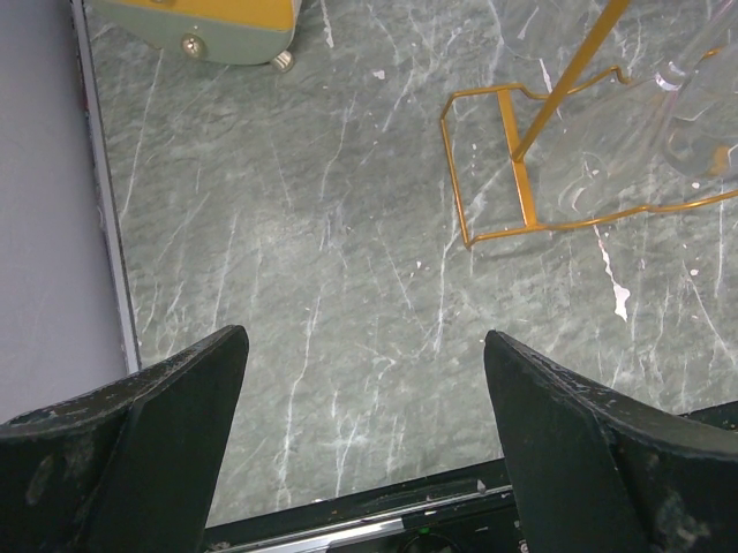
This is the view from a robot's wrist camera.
Input: Along the viewing direction, how far away is pixel 626,363? Roughly is fine. Reply in plain English.
Output: The camera is separated from pixel 626,363 by 46 centimetres.
Input: If you stretched a string from pixel 299,300 straight to pixel 253,146, how long would it be? Roughly is fine. Reply in plain English.
Output: distance from pixel 299,300 to pixel 253,146 is roughly 18 centimetres
Input: Report the depth value at pixel 299,300. Roughly is fine. Reply in plain English.
Output: In this image, the depth of pixel 299,300 is roughly 48 centimetres.
Input: How far away from the viewer does pixel 662,322 sit? Roughly is fine. Reply in plain English.
Output: Pixel 662,322 has a depth from the camera of 46 centimetres.
Input: i need the depth for pixel 669,403
Roughly is fine. Reply in plain English.
Output: The camera's distance to pixel 669,403 comes out to 45 centimetres.
Input: Measure the straight-line distance from pixel 720,153 to pixel 626,363. Roughly is fine. Reply in plain English.
Output: Between pixel 720,153 and pixel 626,363, the distance is 25 centimetres.
Input: Please give distance of pixel 662,322 from pixel 345,24. Roughly is fine. Reply in plain English.
Output: A straight line from pixel 662,322 to pixel 345,24 would be 48 centimetres long.
Input: Give the depth of pixel 720,153 relative to the camera. Roughly is fine. Reply in plain English.
Output: The z-distance from the camera to pixel 720,153 is 48 centimetres.
